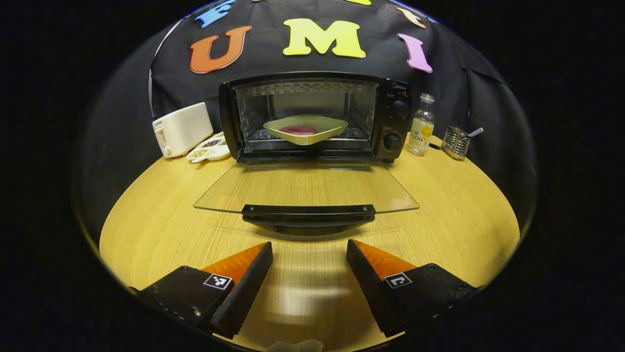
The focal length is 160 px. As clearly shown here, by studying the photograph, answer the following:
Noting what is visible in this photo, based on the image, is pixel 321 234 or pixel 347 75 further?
pixel 347 75

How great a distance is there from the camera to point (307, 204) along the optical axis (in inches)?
8.05

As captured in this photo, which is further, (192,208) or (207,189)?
(207,189)

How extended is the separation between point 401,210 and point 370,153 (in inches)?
4.98

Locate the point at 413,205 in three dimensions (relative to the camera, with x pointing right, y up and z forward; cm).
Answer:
(14.8, -4.1, 18.9)

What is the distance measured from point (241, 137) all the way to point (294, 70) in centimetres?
39.9

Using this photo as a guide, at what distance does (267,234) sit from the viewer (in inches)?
6.45

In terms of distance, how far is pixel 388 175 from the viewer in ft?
0.84

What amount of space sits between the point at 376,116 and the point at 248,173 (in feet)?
0.82

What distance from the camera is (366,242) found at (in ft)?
0.49

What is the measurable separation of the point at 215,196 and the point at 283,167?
0.14m

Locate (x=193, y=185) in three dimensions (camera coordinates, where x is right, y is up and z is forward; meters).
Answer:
(-0.234, -0.011, 0.246)

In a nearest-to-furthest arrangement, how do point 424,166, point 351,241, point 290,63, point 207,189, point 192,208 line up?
point 351,241, point 192,208, point 207,189, point 424,166, point 290,63

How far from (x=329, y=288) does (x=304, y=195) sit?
0.14 metres

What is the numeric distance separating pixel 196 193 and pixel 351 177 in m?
0.28

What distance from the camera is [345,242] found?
0.15 m

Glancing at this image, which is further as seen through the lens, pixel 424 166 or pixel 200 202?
pixel 424 166

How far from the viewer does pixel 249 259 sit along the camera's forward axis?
4.03 inches

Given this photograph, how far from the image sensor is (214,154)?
31.7 centimetres

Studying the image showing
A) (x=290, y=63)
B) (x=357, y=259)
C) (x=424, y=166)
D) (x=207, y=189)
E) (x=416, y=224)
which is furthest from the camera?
(x=290, y=63)

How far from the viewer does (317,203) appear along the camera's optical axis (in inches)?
8.13

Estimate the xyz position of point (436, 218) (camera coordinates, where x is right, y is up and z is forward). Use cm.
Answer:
(17.8, -6.2, 16.2)

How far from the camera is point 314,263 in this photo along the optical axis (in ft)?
0.44
